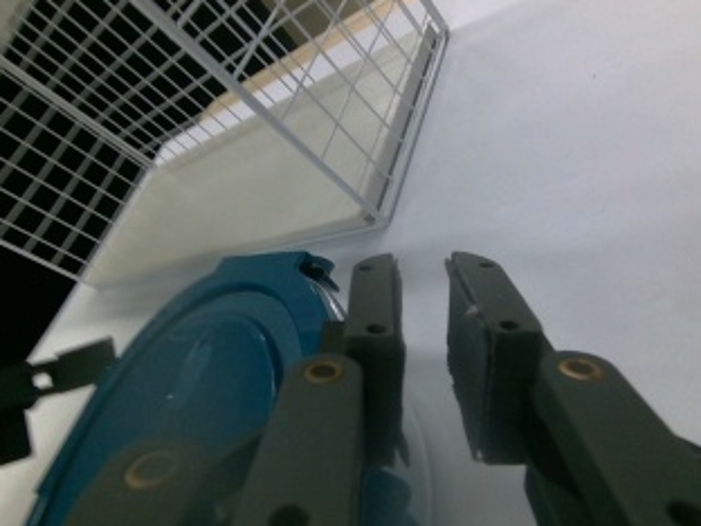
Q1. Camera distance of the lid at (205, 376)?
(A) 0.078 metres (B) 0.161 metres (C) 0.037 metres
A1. (B)

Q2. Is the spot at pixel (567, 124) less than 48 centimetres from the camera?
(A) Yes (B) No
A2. (A)

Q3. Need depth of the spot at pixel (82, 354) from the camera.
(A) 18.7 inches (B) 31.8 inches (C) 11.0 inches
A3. (C)

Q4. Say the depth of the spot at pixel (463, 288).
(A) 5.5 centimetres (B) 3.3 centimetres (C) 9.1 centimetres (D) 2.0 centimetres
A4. (C)

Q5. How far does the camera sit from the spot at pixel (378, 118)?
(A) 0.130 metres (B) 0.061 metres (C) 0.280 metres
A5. (C)

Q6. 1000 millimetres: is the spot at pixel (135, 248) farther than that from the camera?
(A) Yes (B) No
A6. (B)

